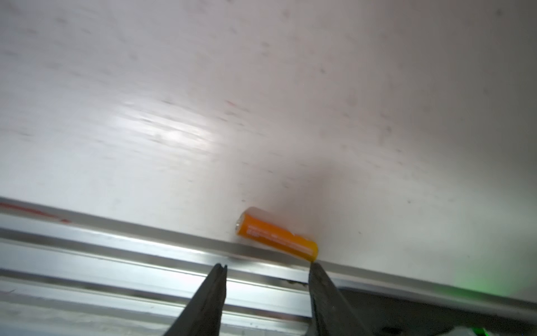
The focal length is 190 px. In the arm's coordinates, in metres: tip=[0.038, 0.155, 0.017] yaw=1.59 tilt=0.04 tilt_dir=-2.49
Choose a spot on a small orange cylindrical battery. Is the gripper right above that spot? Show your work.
Small orange cylindrical battery: at (254, 229)
Spot straight below the gripper: (266, 251)
Error right in the picture ≈ -0.006 m
Error up in the picture ≈ 0.019 m
Picture right, in the arm's axes = (cos(yaw), sin(yaw)) = (cos(1.59), sin(1.59)) = (-0.019, 1.000)
Picture up, in the arm's axes = (-sin(yaw), cos(yaw)) = (-1.000, -0.019)
Move = error right · picture right + error up · picture up = -0.006 · (-0.019, 1.000) + 0.019 · (-1.000, -0.019) = (-0.019, -0.006) m
Target = tip + move = (0.038, 0.155) + (-0.019, -0.006) = (0.019, 0.149) m
Length of the move = √((-0.019)² + (-0.006)²) = 0.01992 m
Lined up (within 0.02 m)? 0.01992 < 0.02, so yes
